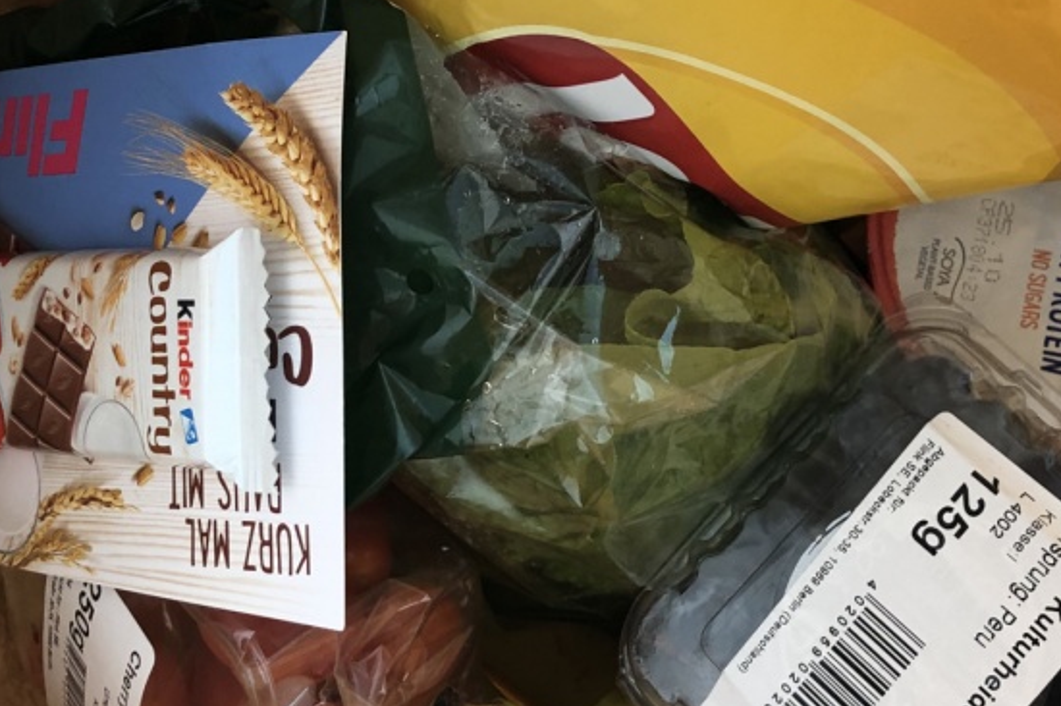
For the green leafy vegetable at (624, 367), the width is 10.3 cm.
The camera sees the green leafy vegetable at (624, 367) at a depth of 45.6 cm.
